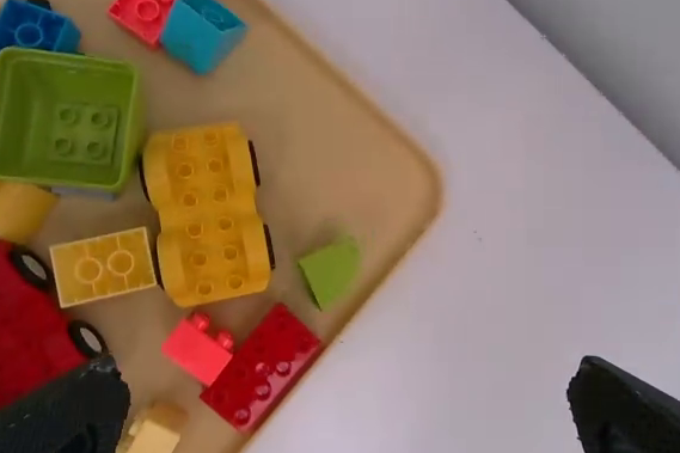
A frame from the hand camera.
Of the small red brick at x=200, y=347 and the yellow brick at x=103, y=268, the object located closer to the end-effector's fingertips is the small red brick.
Left/right direction to push the dark red brick at x=262, y=367 to the yellow brick at x=103, y=268: left.
Along the image's vertical axis, the dark red brick at x=262, y=367 is displaced from the yellow brick at x=103, y=268 in this direction: down.
